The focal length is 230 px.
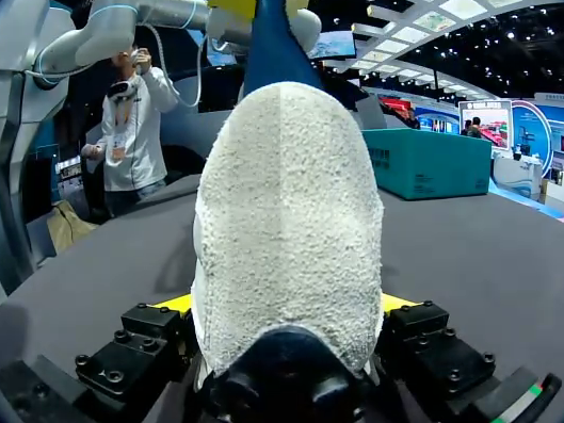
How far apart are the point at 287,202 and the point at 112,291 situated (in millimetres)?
215

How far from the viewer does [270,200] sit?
0.05m

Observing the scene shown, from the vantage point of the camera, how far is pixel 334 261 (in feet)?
0.17

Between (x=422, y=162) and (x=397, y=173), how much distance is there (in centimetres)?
6.5

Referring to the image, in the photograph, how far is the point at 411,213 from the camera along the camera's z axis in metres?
0.33

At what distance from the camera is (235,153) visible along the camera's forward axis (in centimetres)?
5.5

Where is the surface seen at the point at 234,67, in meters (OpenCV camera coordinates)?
(-0.582, -1.731, 2.287)

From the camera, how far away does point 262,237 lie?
5.2cm

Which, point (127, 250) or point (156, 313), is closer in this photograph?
point (156, 313)

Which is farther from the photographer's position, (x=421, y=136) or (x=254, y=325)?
(x=421, y=136)

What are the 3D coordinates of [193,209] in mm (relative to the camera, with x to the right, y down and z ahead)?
(-173, -4, 419)

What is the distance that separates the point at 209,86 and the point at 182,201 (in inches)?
96.34

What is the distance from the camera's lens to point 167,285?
18.2 cm

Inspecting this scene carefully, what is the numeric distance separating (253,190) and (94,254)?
32.2cm

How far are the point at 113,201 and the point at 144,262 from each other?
1.13m

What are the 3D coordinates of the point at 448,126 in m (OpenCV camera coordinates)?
(4.779, -2.472, 4.884)

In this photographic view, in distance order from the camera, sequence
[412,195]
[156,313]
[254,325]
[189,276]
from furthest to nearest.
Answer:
[412,195] → [189,276] → [156,313] → [254,325]

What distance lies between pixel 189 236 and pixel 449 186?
1.665 feet

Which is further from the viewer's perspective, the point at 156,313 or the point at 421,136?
the point at 421,136

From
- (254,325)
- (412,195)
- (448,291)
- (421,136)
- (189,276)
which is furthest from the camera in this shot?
(412,195)

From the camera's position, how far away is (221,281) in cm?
5.3

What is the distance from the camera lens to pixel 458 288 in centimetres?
14.2

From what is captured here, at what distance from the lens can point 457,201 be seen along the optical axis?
0.37 meters
